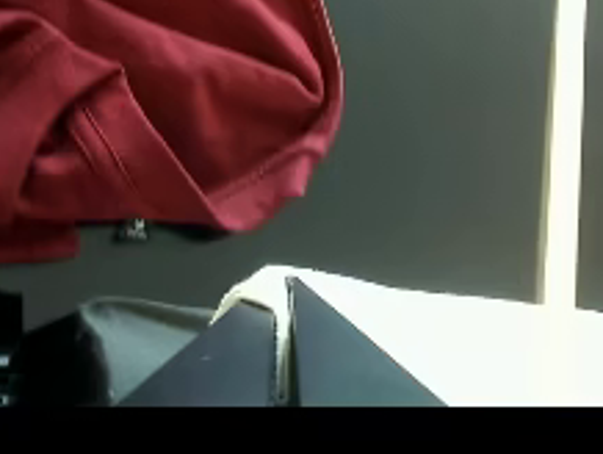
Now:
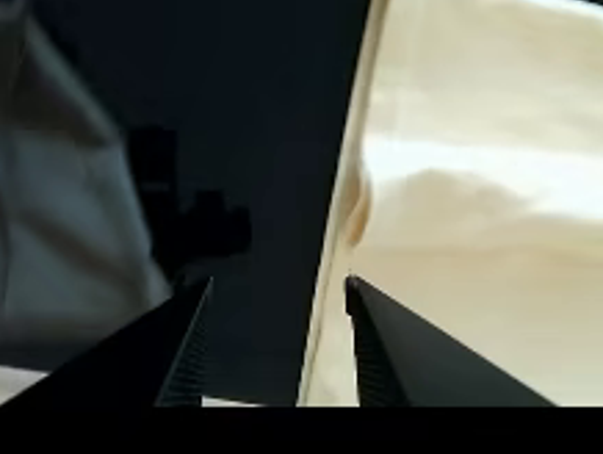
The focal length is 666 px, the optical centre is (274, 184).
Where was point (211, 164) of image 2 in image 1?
out of view
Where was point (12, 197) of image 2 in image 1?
out of view
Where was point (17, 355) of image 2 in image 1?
out of view
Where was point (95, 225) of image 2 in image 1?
out of view
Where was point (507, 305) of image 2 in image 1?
out of view
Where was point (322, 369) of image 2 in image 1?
out of view
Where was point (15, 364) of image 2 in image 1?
out of view
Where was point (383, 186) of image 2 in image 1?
out of view
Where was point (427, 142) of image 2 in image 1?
out of view
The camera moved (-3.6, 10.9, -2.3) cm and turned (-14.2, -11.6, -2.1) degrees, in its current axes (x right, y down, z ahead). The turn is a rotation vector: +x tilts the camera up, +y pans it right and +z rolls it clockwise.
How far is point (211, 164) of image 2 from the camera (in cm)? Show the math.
In image 1: out of view, so can't triangulate
Depth by eye ≈ 33.7 cm
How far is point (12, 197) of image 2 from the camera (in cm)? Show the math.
In image 1: out of view, so can't triangulate
Depth by eye ≈ 30.1 cm
